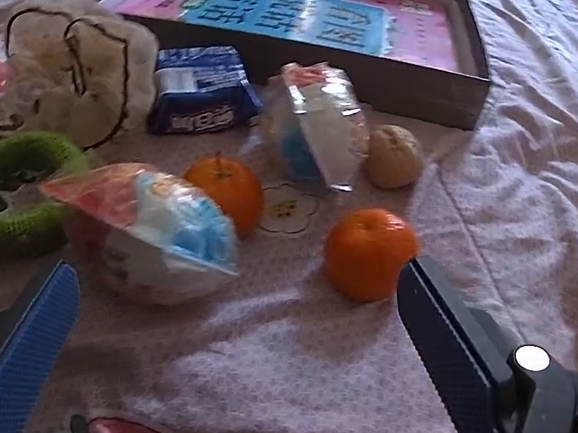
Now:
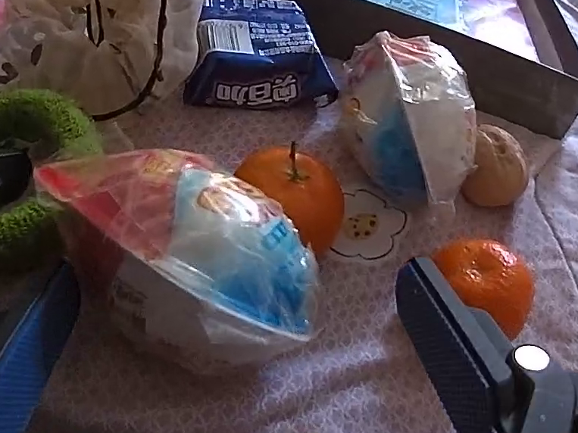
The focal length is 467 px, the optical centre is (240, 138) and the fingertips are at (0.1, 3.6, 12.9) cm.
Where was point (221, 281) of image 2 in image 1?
[171, 237]
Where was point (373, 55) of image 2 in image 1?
[281, 82]
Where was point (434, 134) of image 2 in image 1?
[324, 135]
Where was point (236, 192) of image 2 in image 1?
[175, 183]
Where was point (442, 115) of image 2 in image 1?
[328, 120]
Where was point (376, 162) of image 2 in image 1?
[287, 161]
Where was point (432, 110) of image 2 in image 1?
[320, 117]
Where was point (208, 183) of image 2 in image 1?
[156, 179]
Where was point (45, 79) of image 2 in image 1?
[45, 123]
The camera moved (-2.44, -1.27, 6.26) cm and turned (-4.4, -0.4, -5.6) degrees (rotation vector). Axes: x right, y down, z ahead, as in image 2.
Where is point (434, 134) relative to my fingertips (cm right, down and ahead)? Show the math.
Same point in image 1: (324, 135)
Lens distortion: too large to triangulate
Depth by eye ≈ 14.2 cm
Right of the camera ≈ 6.3 cm
Down from the camera ≈ -0.1 cm
Offset = (right, down, depth) - fingertips = (6.3, -0.1, 14.2) - (0.1, 3.6, 12.9) = (6.2, -3.7, 1.3) cm
Between the fingers? no
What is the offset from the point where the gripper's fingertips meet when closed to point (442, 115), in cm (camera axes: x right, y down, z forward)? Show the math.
Same point in image 1: (328, 120)
Lens distortion: too large to triangulate
Depth by eye ≈ 14.3 cm
Right of the camera ≈ 6.6 cm
Down from the camera ≈ -0.8 cm
Offset = (right, down, depth) - fingertips = (6.6, -0.8, 14.3) - (0.1, 3.6, 12.9) = (6.5, -4.4, 1.4) cm
Between the fingers? no
